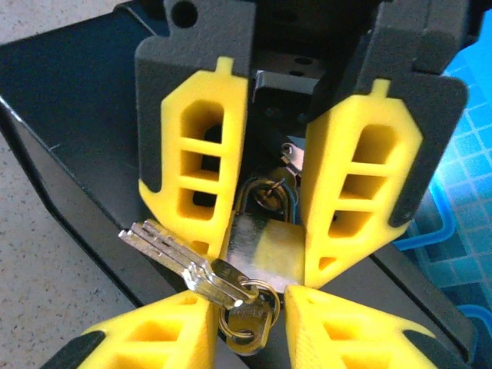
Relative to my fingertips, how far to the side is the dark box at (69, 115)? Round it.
left by 0.07 m
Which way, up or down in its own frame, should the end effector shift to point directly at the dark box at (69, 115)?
up
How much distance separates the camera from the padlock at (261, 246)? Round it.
0.09 m
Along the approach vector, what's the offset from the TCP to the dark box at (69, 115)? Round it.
0.05 m
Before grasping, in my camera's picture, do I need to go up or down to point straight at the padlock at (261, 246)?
up
